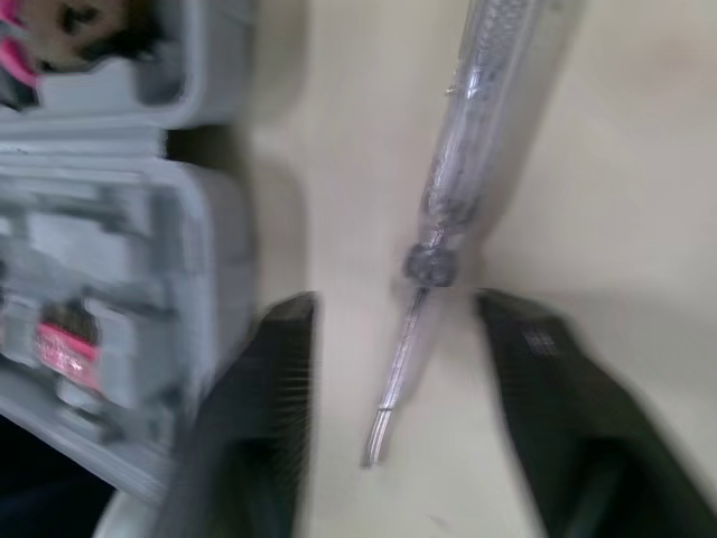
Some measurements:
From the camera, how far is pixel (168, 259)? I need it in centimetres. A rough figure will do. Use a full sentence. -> Along the camera's viewing axis, pixel (168, 259) is 14 centimetres out.
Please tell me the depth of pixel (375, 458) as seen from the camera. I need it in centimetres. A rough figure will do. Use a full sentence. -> Pixel (375, 458) sits 12 centimetres from the camera.
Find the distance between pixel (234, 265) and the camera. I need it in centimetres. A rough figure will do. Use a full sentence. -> Relative to the camera, pixel (234, 265) sits at a depth of 13 centimetres.
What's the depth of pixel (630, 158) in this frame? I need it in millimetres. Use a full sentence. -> The camera is separated from pixel (630, 158) by 81 millimetres.
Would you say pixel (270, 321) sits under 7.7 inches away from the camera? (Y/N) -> Y
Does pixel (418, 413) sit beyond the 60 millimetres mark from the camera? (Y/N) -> Y
